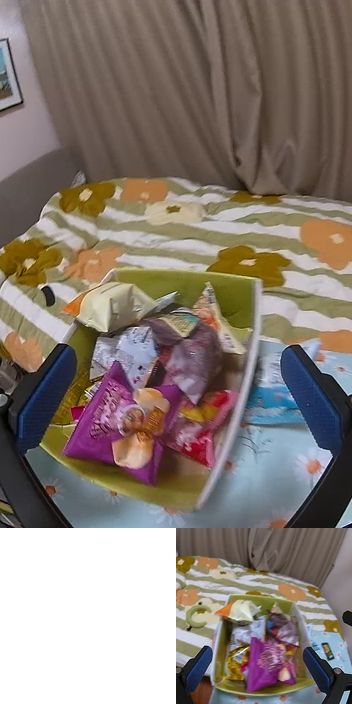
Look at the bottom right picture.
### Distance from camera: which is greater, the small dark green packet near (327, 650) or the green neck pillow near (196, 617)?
The green neck pillow.

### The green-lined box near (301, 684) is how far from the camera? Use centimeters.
24.9 centimeters.

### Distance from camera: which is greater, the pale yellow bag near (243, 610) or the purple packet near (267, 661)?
The pale yellow bag.

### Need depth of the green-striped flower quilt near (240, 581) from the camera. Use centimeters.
99.2 centimeters.

